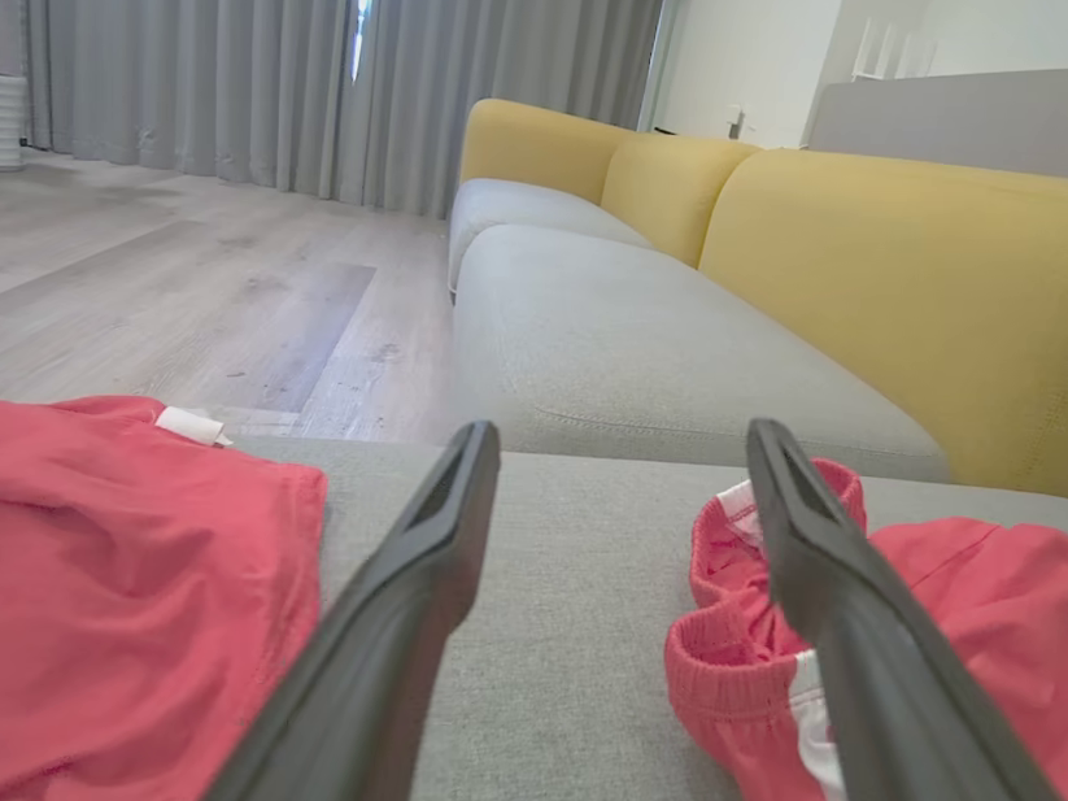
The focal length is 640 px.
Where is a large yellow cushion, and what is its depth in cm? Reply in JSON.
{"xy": [1047, 305], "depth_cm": 71.6}
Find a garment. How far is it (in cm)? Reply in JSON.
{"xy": [49, 626], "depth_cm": 18.0}
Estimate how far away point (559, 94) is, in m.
3.43
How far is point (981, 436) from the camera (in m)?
0.77
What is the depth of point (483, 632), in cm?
25.7
